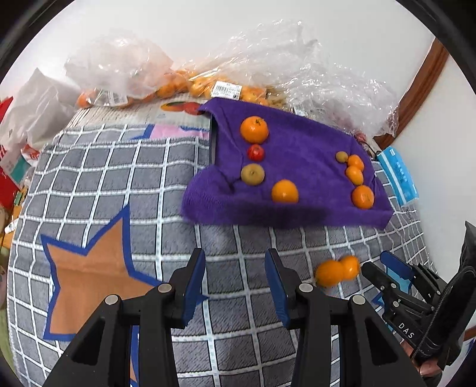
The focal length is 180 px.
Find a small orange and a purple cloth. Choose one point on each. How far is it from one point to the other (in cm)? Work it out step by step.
Small orange: pixel (285, 191), depth: about 20.2 cm
Purple cloth: pixel (301, 148), depth: about 30.1 cm
Difference in the image plane: about 10.7 cm
Depth difference = 30.1 - 20.2 = 9.9 cm
Straight-line distance = sqrt(difference in the image plane^2 + depth difference^2) = sqrt(10.7^2 + 9.9^2) = 14.6 cm
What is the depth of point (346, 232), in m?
0.239
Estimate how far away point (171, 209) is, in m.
0.183
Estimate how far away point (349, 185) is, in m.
0.282
